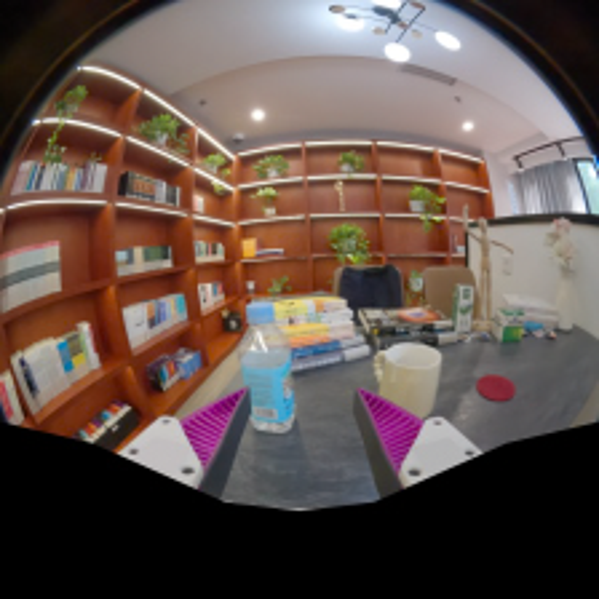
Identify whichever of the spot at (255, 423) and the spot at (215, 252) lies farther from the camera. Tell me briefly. Farther: the spot at (215, 252)
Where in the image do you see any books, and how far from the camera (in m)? (316, 332), 0.471 m
